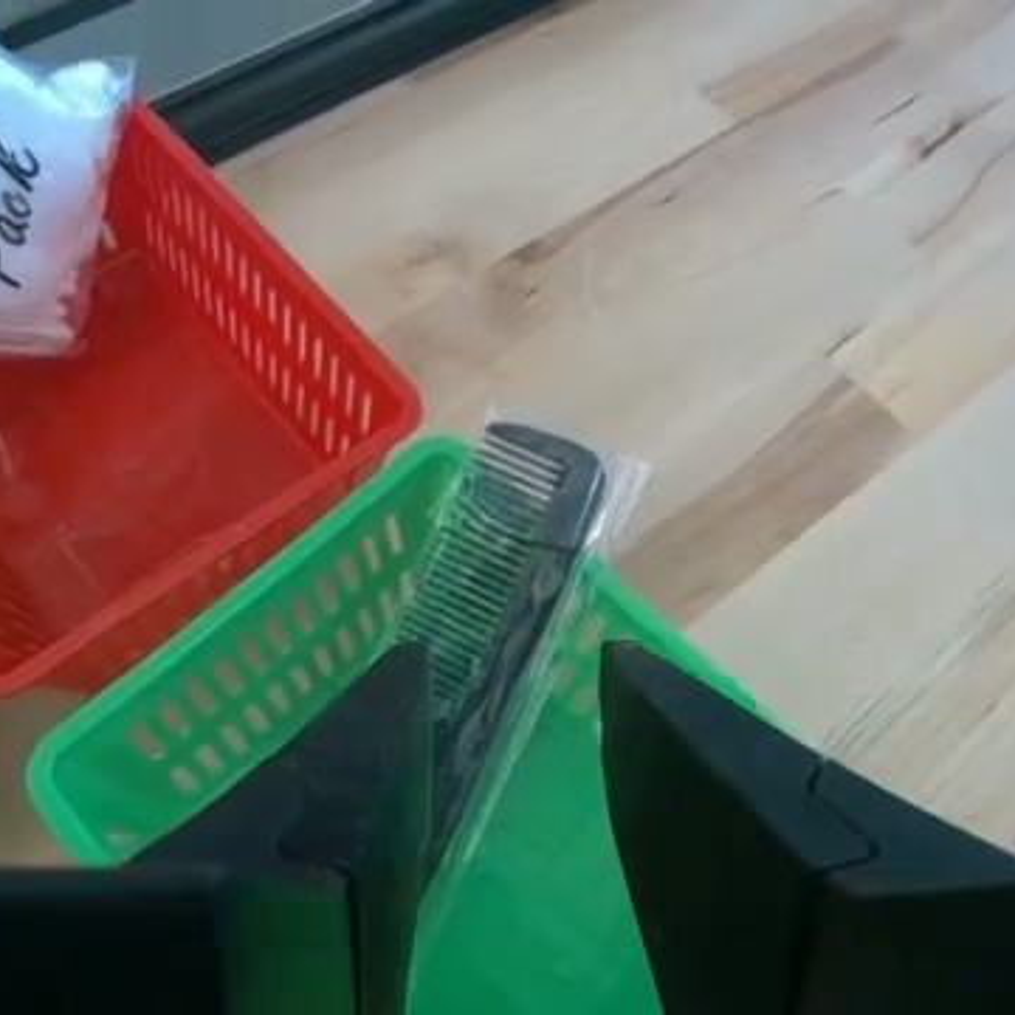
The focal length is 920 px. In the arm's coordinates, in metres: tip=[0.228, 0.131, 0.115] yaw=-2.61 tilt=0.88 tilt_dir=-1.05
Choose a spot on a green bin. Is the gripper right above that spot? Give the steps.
Green bin: pixel (531, 940)
Spot straight below the gripper: (482, 864)
Offset right in the picture ≈ 0.011 m
Offset up in the picture ≈ -0.016 m
Picture right, in the arm's axes = (cos(yaw), sin(yaw)) = (cos(-2.61), sin(-2.61)) = (-0.862, -0.507)
Picture up, in the arm's axes = (-sin(yaw), cos(yaw)) = (0.507, -0.862)
Move = offset right · picture right + offset up · picture up = 0.011 · (-0.862, -0.507) + (-0.016) · (0.507, -0.862) = (-0.018, 0.008) m
Target = tip + move = (0.228, 0.131) + (-0.018, 0.008) = (0.210, 0.139) m
Distance to move = √((-0.018)² + 0.008²) = 0.01970 m
Lined up (within 0.02 m)? 0.01970 < 0.02, so yes
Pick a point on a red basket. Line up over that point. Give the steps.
Red basket: pixel (80, 489)
Spot straight below the gripper: (482, 864)
Offset right in the picture ≈ -0.115 m
Offset up in the picture ≈ 0.100 m
Picture right, in the arm's axes = (cos(yaw), sin(yaw)) = (cos(-2.61), sin(-2.61)) = (-0.862, -0.507)
Picture up, in the arm's axes = (-sin(yaw), cos(yaw)) = (0.507, -0.862)
Move = offset right · picture right + offset up · picture up = -0.115 · (-0.862, -0.507) + 0.100 · (0.507, -0.862) = (0.150, -0.028) m
Target = tip + move = (0.228, 0.131) + (0.150, -0.028) = (0.378, 0.103) m
Distance to move = √(0.150² + (-0.028)²) = 0.153 m
Lined up already (within 0.02 m)? 0.153 ≥ 0.02, so no
